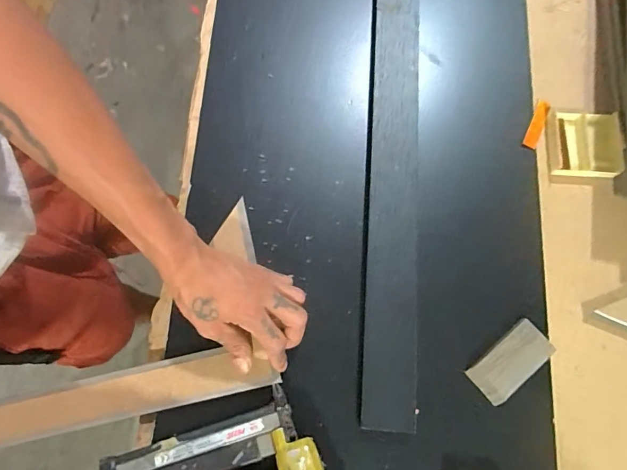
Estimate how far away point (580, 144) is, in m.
0.44
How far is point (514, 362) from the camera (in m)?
0.39
